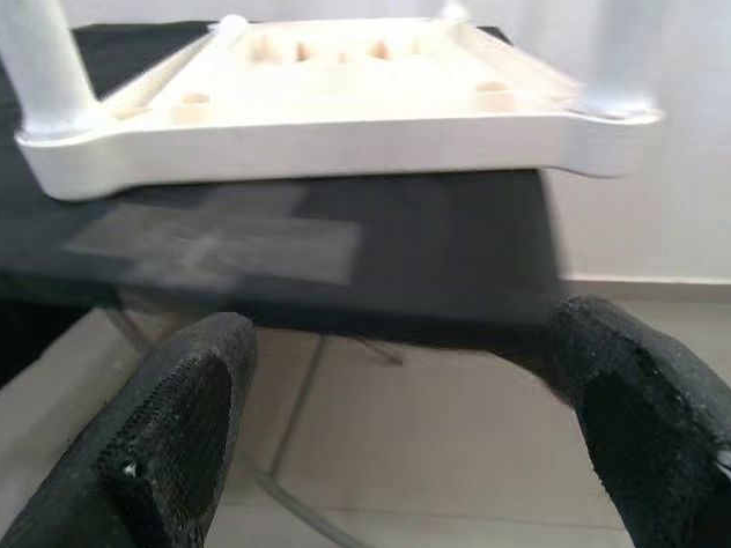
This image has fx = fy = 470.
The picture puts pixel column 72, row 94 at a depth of 25.6 cm.
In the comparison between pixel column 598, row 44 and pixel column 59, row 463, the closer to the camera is pixel column 59, row 463.
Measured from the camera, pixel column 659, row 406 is 6.6 cm away.
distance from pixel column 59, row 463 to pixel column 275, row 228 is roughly 20.0 cm
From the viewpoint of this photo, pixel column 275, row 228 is 25.5 cm away.
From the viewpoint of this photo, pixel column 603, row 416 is 7.9 cm away.
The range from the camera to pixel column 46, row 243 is 24.6 cm.
